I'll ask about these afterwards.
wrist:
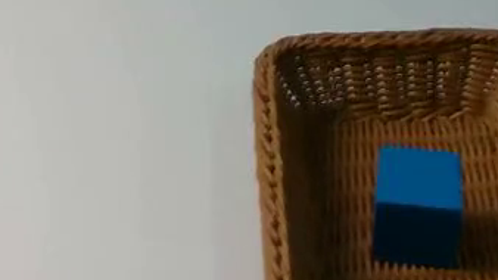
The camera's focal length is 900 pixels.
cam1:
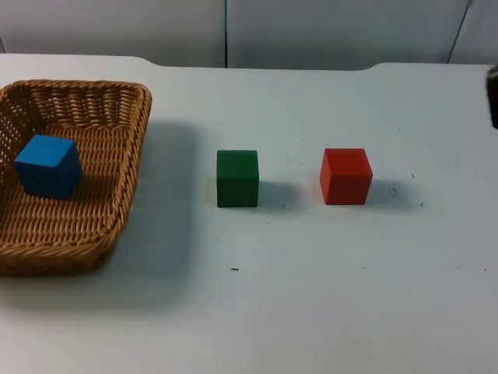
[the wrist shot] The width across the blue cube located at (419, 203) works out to forty-nine millimetres.
